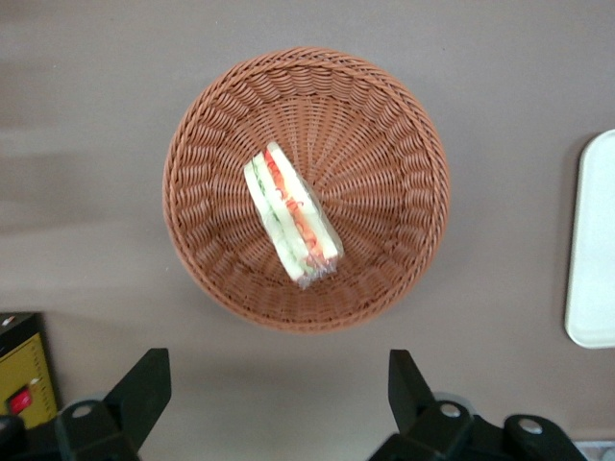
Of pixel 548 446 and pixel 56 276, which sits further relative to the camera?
pixel 56 276

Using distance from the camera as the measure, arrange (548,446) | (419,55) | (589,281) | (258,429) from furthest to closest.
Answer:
(258,429)
(589,281)
(419,55)
(548,446)

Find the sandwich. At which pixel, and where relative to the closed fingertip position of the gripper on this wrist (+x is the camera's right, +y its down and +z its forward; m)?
(290,217), offset (-0.006, -0.069, 0.179)

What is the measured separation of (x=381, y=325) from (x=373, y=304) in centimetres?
7.9

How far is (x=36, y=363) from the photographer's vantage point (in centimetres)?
46.4

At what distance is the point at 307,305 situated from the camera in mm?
431

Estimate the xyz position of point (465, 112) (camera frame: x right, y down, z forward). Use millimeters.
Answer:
(171, -135, 409)

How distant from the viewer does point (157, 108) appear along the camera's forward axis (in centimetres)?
41.2

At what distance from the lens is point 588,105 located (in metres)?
0.406

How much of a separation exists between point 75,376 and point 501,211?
584 mm

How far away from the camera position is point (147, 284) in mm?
462

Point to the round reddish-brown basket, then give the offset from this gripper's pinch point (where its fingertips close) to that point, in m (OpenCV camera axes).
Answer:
(212, 124), offset (-0.088, -0.167, 0.219)

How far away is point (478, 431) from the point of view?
10.0 centimetres

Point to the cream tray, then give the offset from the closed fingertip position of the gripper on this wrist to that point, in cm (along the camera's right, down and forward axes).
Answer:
(593, 250), offset (35.2, -3.5, 28.1)

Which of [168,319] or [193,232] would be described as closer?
[193,232]

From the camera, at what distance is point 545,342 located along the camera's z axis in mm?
475

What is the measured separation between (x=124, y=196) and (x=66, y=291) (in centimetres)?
14.9

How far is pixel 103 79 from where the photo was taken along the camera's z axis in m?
0.405

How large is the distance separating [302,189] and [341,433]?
0.358 metres

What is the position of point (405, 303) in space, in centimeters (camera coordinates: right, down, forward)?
(11.9, 8.5, 46.4)
